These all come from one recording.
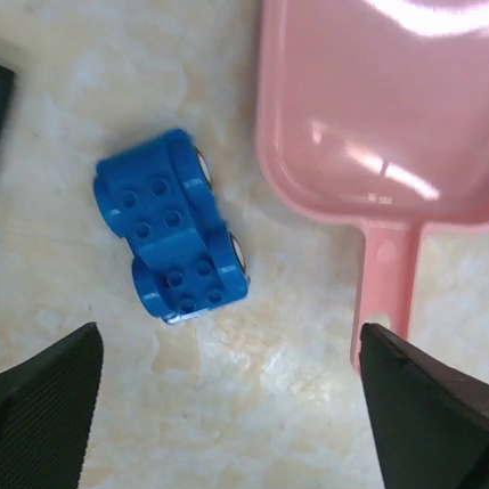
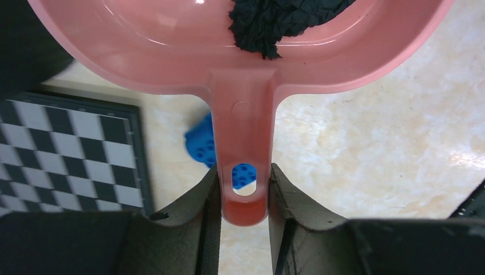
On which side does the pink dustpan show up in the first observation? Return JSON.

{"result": "right"}

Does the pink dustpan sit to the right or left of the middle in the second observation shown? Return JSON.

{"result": "left"}

